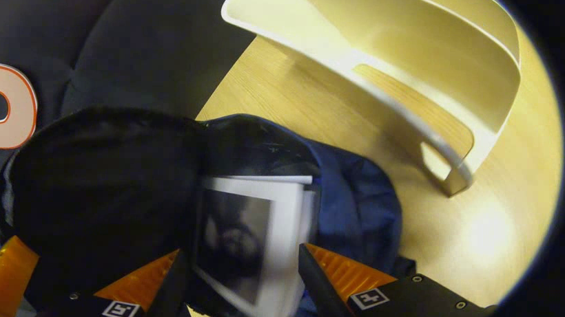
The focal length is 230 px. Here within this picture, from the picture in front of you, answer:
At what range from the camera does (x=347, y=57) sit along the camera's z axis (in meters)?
0.27

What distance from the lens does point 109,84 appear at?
0.867 ft

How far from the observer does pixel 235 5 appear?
0.523 feet

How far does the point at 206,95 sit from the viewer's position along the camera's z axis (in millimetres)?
440

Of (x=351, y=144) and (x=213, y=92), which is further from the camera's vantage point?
(x=213, y=92)

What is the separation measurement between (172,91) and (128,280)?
397 mm

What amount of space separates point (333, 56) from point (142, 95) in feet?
1.08

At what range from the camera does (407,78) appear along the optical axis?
0.23m

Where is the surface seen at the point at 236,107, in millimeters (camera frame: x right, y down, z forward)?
(-82, -108, 394)

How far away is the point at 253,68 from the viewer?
1.313 ft

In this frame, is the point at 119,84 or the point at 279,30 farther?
the point at 119,84

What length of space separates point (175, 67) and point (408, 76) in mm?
388

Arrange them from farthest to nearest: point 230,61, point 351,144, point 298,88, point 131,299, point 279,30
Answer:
1. point 230,61
2. point 298,88
3. point 351,144
4. point 279,30
5. point 131,299

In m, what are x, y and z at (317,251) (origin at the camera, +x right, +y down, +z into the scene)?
(0.024, 0.063, 0.123)

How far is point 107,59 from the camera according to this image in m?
0.24

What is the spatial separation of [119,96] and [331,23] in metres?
0.36

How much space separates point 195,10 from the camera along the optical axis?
1.006 ft
